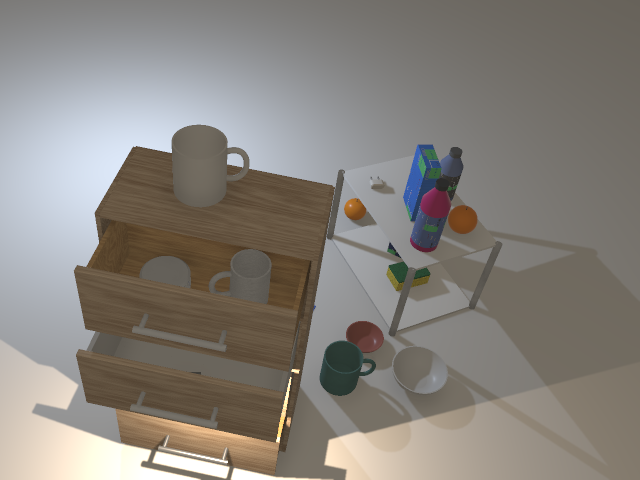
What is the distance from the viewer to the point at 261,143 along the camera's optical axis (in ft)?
7.515

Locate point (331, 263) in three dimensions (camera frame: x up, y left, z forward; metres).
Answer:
(-0.065, -0.032, 1.961)

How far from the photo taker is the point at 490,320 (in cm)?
188.5

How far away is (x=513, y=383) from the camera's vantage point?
1.753 meters

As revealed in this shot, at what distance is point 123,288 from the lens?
105.3 cm

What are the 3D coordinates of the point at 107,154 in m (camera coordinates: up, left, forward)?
(0.262, 0.651, 2.166)

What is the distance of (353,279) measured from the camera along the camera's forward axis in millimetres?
1930

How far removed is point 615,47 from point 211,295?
260.1cm

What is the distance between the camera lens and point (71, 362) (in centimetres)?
164.8

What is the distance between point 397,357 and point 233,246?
67.3cm

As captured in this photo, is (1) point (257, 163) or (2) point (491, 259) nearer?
(2) point (491, 259)

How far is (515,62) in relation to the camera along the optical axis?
283.6cm

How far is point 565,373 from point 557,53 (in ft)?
5.339

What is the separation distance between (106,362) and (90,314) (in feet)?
0.267

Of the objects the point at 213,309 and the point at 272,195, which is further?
the point at 272,195

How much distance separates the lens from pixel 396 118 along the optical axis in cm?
247.4

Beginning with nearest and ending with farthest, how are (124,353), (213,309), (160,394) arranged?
(213,309), (160,394), (124,353)

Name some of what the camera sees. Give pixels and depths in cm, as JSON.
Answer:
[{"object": "bowl", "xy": [419, 370], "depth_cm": 174.2}, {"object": "box", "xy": [421, 178], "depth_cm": 166.1}]
